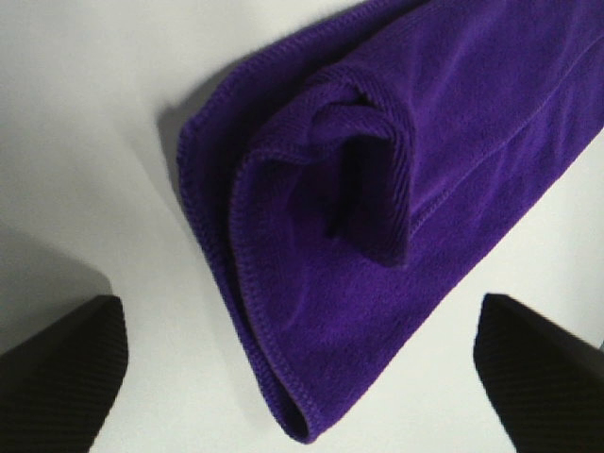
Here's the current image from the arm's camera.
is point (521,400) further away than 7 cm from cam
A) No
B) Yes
B
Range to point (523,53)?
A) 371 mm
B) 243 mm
B
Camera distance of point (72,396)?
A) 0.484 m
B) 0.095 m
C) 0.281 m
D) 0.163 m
B
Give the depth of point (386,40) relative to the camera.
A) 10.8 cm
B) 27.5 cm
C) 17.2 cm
C
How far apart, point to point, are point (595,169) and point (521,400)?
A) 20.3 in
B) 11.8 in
B
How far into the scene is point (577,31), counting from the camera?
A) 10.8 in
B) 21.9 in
A
